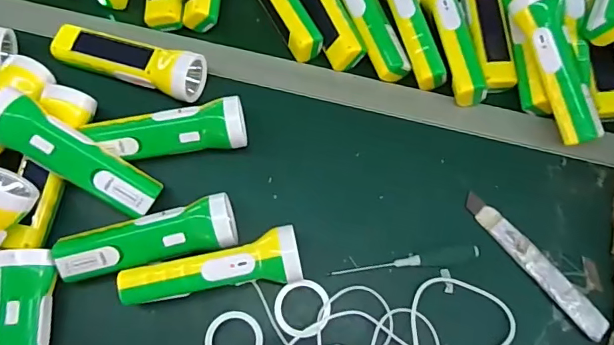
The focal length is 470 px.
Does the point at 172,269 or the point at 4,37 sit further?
the point at 4,37

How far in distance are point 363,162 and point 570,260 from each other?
0.769 ft

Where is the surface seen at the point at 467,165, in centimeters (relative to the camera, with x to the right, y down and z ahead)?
(17.4, -0.8, 51.3)

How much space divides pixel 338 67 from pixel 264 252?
234 millimetres

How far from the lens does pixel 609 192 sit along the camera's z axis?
1.652 ft

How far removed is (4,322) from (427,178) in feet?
1.40

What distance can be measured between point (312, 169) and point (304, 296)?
133 millimetres

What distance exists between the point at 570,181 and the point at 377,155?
8.22 inches

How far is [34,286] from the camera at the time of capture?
1.413 ft

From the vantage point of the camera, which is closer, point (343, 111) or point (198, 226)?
point (198, 226)

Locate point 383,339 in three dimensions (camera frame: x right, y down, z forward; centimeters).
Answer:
(7.4, 16.0, 45.3)

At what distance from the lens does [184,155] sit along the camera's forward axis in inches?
19.91

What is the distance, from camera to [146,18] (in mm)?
553

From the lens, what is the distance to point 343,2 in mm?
555

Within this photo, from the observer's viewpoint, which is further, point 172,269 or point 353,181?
point 353,181

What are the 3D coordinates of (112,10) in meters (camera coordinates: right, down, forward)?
(-0.242, -0.201, 0.586)

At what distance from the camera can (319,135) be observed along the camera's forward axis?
0.52 m

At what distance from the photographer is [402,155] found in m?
0.52

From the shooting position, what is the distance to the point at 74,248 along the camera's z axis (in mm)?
443

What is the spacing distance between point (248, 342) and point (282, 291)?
0.06m

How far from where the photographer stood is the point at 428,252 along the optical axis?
47.8 centimetres
